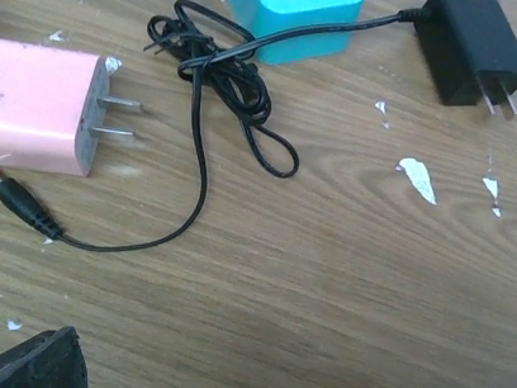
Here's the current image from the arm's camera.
Say the pink adapter is blown leftward. Does it drift toward the middle or the edge of the image?
Answer: the edge
Tap the plug on its right side, camera view. Does the plug end up farther or closer, relative to the pink adapter?
Answer: closer
Which side edge, right or left, would the plug leave the frame through if it took the shortest horizontal path out?
Answer: right
